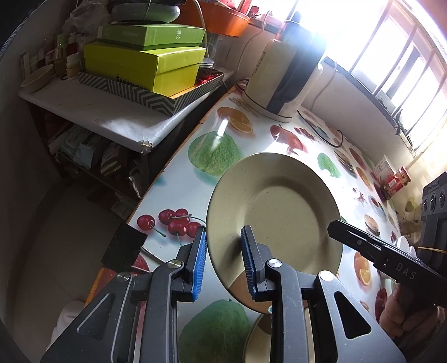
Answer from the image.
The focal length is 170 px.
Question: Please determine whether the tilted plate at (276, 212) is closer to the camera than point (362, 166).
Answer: Yes

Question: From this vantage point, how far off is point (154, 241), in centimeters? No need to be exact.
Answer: 16

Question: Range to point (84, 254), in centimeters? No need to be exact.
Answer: 55

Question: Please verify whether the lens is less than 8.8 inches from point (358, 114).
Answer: No

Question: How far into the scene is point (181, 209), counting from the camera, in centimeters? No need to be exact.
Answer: 18

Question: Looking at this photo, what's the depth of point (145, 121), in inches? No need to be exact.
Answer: 10

